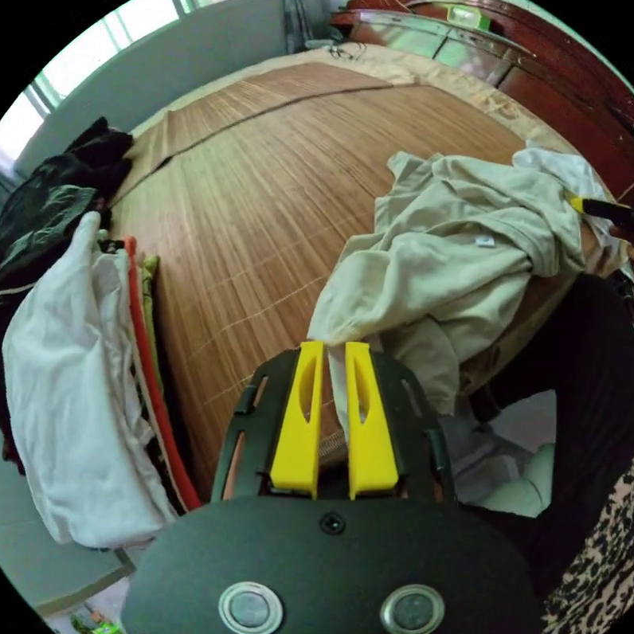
closest to cam between the surface at (196, 315) and the surface at (143, 419)?
Answer:
Closer: the surface at (143, 419)
Say the depth of the surface at (302, 452).
Answer:
Maybe 0.064 metres.
distance from camera to the surface at (152, 343)?
Answer:
0.256 metres from the camera.
Who is nearer to the camera, the surface at (219, 337) or the surface at (142, 428)?
Answer:
I'd say the surface at (142, 428).
Find the depth of the surface at (201, 434).
Answer:
I'd estimate 0.231 metres.
The surface at (219, 337) and the surface at (302, 452): distance?
Answer:
~0.235 metres
